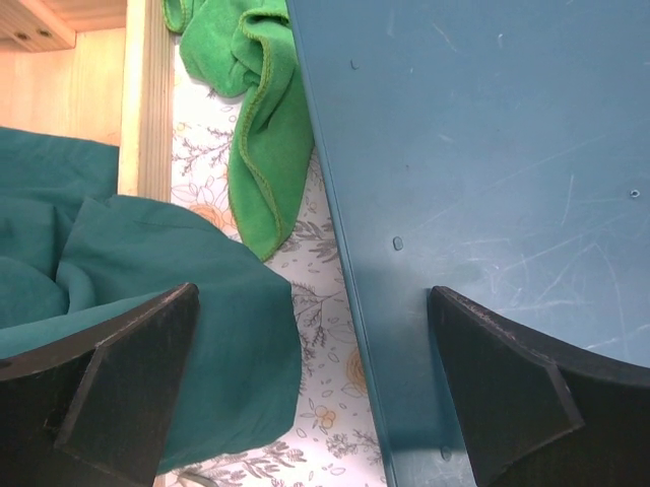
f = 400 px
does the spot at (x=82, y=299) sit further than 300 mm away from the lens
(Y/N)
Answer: N.
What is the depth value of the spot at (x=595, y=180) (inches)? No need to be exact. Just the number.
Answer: 6
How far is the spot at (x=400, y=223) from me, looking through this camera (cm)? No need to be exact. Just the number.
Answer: 16
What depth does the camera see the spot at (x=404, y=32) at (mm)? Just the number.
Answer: 168
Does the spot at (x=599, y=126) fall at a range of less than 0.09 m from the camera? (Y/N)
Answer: N.
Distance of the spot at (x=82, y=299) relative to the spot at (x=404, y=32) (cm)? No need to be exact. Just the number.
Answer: 22
